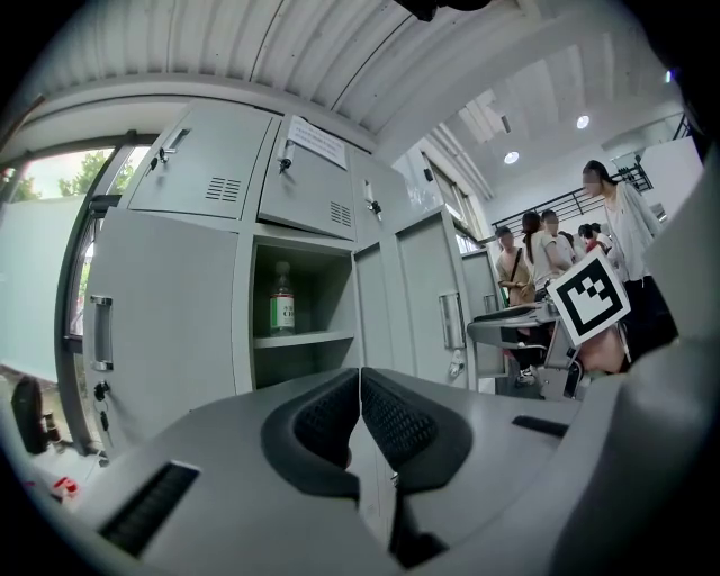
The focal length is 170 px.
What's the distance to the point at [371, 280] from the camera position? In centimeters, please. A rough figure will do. 41
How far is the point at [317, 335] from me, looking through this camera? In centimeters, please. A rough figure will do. 37
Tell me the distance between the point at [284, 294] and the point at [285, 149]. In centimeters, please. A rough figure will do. 39
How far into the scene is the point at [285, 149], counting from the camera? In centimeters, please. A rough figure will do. 36
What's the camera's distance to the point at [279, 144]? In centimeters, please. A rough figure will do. 35
